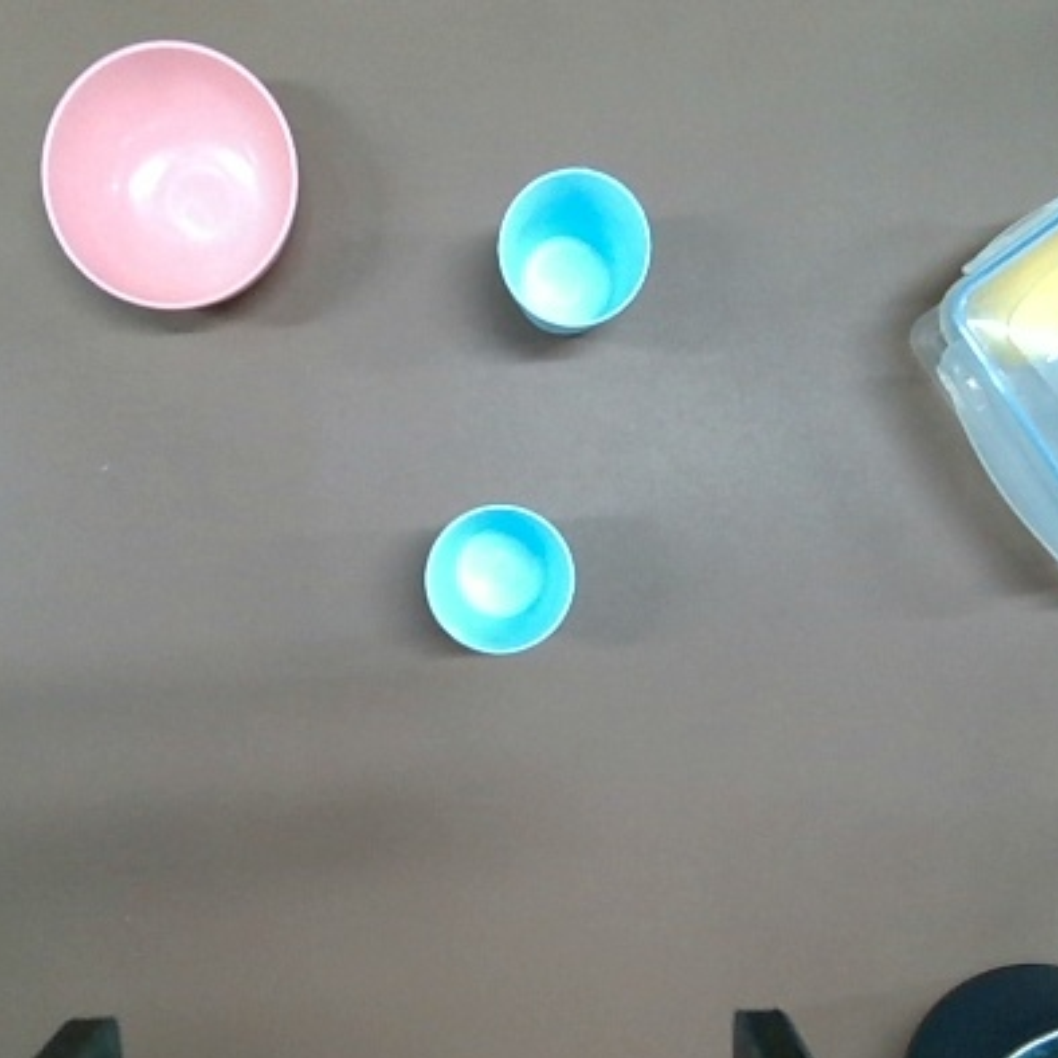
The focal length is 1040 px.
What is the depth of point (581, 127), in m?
0.579
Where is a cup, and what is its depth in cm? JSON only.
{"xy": [575, 234], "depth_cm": 57.1}
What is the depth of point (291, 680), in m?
0.622
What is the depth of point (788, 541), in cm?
61.1
